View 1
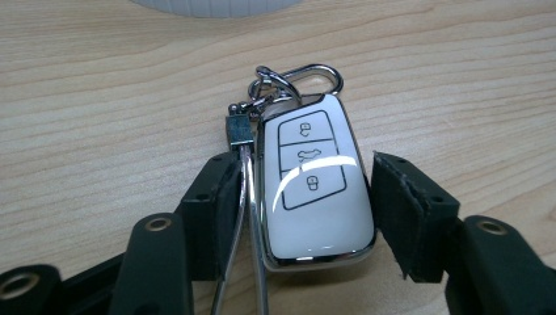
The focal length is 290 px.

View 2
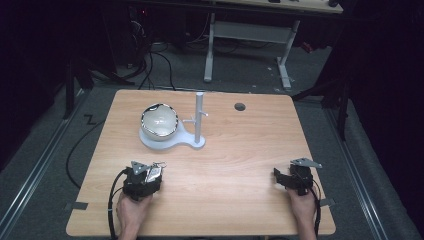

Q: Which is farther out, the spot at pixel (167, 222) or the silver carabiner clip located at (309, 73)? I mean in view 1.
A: silver carabiner clip located at (309, 73)
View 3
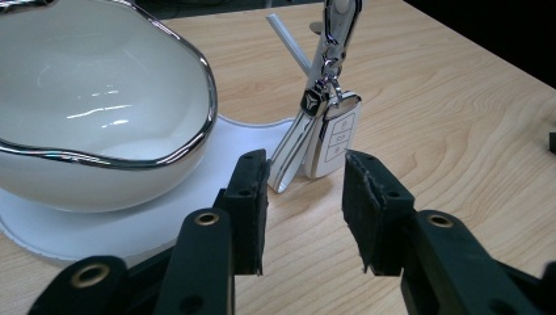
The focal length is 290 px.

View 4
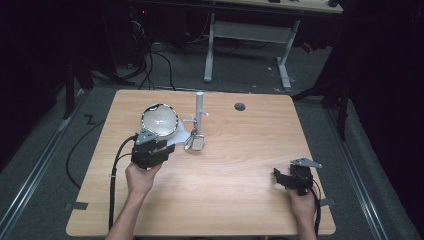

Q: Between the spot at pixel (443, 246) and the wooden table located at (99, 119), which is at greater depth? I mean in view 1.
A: wooden table located at (99, 119)
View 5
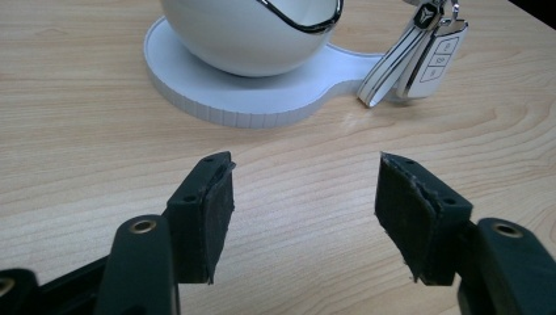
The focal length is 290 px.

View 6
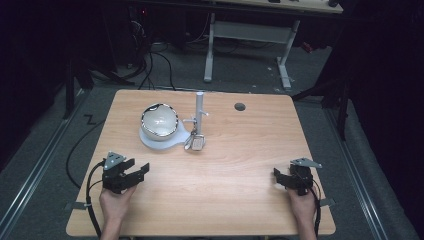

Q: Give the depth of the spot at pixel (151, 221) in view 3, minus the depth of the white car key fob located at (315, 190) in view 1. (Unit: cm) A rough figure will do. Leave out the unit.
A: 11
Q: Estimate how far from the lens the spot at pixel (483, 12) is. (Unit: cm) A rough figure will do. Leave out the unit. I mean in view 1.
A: 17
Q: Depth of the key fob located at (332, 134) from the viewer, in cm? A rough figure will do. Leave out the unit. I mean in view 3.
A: 21
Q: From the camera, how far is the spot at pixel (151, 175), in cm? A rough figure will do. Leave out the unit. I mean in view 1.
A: 11
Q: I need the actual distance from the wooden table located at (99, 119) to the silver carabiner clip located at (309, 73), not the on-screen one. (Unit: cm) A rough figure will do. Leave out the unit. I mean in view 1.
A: 10
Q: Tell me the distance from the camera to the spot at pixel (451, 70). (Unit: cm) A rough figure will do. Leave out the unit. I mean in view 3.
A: 42
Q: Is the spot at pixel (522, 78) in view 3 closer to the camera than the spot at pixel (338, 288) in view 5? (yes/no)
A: no
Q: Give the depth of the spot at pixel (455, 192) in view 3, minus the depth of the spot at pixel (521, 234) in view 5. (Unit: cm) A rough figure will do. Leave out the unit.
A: 20
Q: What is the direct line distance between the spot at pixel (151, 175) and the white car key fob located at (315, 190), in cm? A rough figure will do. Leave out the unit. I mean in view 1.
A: 7
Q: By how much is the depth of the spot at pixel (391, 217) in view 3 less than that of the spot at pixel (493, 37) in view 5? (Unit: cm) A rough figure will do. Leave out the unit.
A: 35
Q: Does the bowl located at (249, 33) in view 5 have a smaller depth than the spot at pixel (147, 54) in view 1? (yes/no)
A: no
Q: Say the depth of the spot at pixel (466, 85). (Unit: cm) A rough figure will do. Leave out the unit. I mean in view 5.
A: 32
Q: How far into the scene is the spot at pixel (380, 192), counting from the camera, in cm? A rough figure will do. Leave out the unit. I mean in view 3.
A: 8
